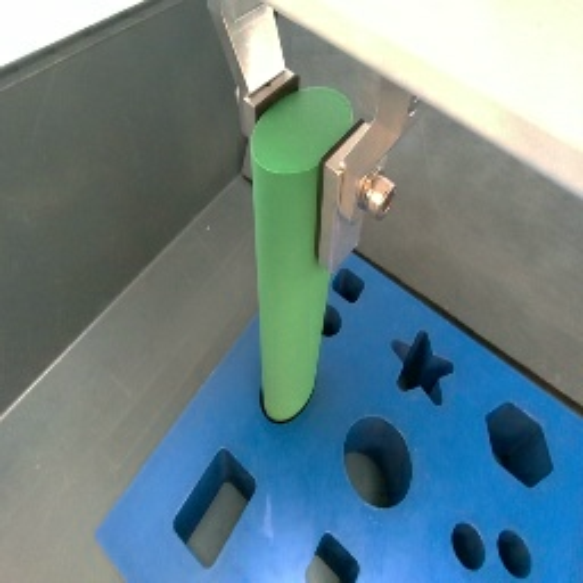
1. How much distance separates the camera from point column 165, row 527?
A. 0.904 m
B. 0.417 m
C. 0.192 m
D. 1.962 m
C
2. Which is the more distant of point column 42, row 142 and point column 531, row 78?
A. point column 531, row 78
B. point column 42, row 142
B
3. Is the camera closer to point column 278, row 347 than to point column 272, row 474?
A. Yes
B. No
A
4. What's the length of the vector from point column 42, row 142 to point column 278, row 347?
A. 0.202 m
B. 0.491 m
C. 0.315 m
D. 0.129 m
A
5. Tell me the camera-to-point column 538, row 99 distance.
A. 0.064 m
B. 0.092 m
A
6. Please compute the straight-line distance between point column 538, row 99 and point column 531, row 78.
0.003 m
